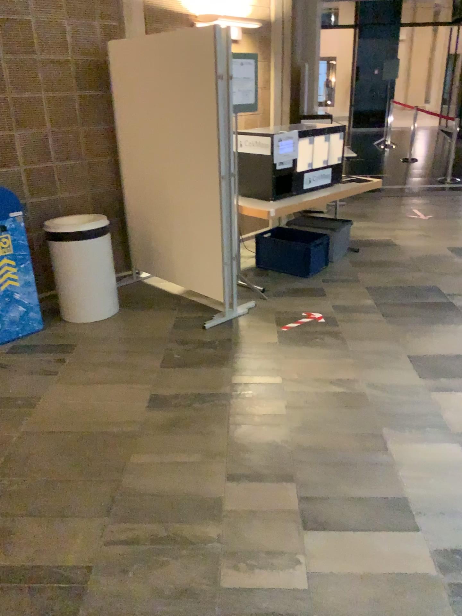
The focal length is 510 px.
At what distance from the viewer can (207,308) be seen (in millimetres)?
3990

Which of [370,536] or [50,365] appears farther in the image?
[50,365]

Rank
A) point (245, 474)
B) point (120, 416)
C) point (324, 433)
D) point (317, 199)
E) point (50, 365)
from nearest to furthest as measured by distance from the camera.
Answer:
point (245, 474)
point (324, 433)
point (120, 416)
point (50, 365)
point (317, 199)

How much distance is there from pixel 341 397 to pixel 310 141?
8.22 ft

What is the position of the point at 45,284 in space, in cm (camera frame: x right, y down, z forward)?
(-147, -14, 408)

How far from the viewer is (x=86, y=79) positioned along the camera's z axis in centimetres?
398

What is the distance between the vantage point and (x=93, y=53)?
3.96 metres

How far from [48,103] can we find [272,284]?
2263 mm

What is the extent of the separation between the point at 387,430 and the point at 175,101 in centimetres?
251

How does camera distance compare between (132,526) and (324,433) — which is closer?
(132,526)

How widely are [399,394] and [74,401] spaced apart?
1.79m

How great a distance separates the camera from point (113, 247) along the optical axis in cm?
454

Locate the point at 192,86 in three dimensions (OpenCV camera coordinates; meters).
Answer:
(-0.24, -1.40, 3.34)

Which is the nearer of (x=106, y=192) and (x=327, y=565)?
(x=327, y=565)

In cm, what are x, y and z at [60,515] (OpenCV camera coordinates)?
(-69, 86, 206)

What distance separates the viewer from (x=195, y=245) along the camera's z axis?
149 inches

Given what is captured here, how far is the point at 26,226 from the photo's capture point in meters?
3.93

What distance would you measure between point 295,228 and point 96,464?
125 inches

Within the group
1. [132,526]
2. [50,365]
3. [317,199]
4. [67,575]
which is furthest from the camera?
[317,199]

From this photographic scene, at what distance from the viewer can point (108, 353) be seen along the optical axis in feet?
11.0

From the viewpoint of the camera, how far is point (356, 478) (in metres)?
2.20

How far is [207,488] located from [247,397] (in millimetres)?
737

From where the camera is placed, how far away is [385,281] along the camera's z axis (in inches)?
174
